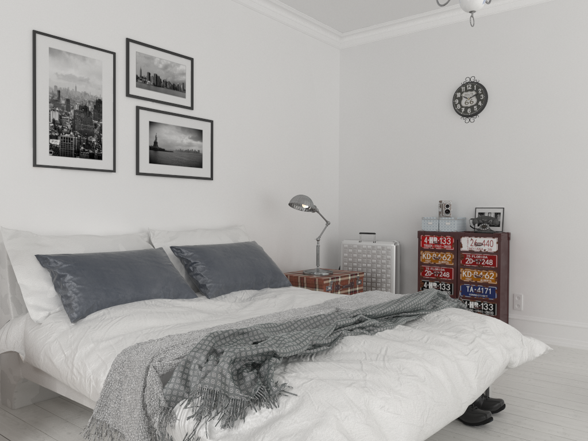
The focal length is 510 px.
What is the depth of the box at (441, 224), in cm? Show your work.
Opposite edges: (421, 224), (465, 224)
Actual size ≈ 40.8 cm
Size in the image = 465 - 421 = 44 px
Depth = focal length × actual size / size in the image = 510 × 40.8 / 44 = 472.9 cm
